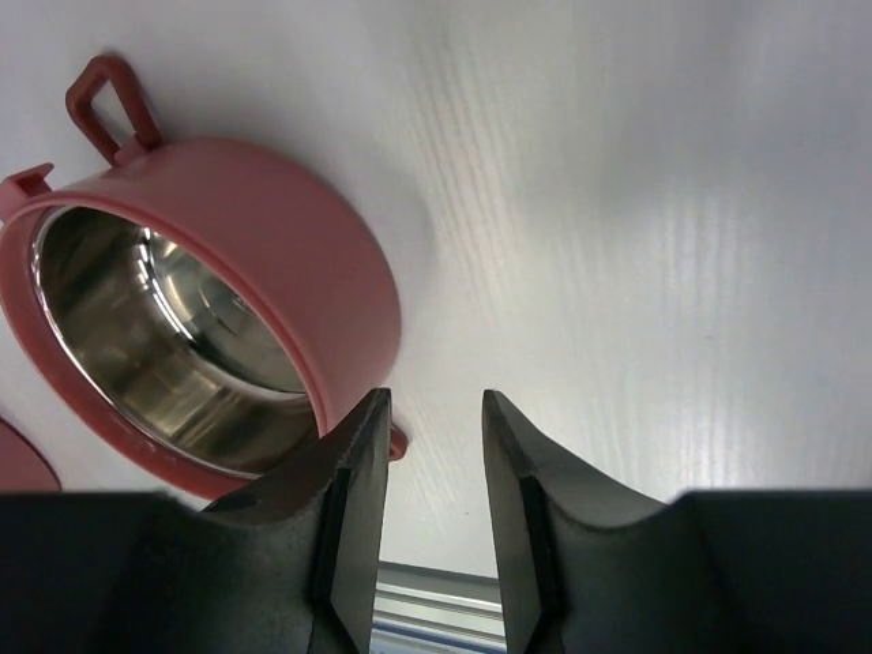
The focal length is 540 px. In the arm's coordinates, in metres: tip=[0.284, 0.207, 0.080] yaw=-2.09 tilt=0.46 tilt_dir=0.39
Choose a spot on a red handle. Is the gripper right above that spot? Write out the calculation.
Red handle: at (104, 68)
Going straight down, the gripper lands at: (505, 284)
Offset right in the picture ~ -0.162 m
Offset up in the picture ~ 0.071 m
Picture right, in the arm's axes = (cos(yaw), sin(yaw)) = (cos(-2.09), sin(-2.09)) = (-0.496, -0.868)
Picture up, in the arm's axes = (-sin(yaw), cos(yaw)) = (0.868, -0.496)
Move = offset right * picture right + offset up * picture up = -0.162 * (-0.496, -0.868) + 0.071 * (0.868, -0.496) = (0.142, 0.105) m
New position = tip + move = (0.284, 0.207) + (0.142, 0.105) = (0.426, 0.312) m
Length of the move = sqrt(0.142**2 + 0.105**2) = 0.177 m
Lined up (within 0.02 m)? 0.177 >= 0.02, so no
